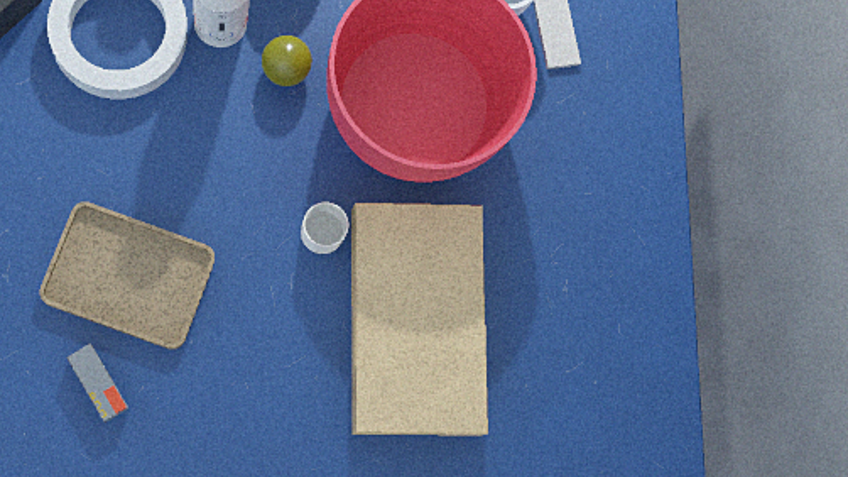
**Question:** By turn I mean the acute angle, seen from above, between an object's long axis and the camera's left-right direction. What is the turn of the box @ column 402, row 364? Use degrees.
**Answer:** 89

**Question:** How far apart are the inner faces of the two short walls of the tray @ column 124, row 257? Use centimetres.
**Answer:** 10.8

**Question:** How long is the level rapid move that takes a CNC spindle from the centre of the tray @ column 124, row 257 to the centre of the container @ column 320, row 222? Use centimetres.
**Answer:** 15.2

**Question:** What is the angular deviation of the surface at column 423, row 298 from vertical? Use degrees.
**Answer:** 90

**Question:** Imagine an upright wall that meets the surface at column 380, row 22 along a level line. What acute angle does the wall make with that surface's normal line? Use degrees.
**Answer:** 75

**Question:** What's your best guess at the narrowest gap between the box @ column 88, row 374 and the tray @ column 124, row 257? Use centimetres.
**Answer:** 1.7

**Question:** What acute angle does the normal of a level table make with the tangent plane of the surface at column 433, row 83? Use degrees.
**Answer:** 90

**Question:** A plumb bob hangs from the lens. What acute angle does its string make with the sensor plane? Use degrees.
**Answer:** 76

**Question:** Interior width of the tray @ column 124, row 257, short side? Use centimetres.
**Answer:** 7.6

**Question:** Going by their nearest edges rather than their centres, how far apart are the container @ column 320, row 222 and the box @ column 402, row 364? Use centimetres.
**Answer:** 0.6

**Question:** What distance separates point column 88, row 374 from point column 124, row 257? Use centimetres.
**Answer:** 9.3

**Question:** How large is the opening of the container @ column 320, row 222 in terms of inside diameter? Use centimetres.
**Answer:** 3.2

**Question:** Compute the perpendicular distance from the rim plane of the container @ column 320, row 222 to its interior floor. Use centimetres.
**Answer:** 2.7

